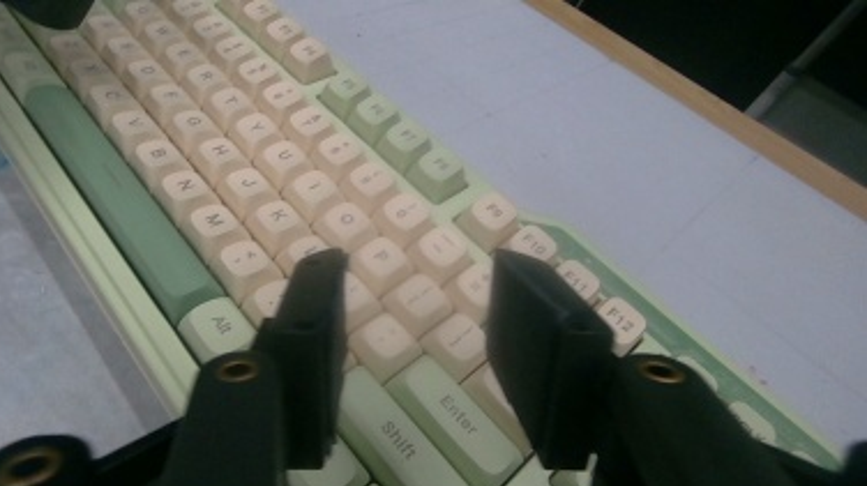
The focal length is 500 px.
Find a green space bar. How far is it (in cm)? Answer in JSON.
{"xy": [178, 282], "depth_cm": 15.0}
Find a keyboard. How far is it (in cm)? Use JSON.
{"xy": [217, 155], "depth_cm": 18.3}
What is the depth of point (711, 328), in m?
0.226
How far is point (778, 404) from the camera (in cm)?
16.5
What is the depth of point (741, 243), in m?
0.269
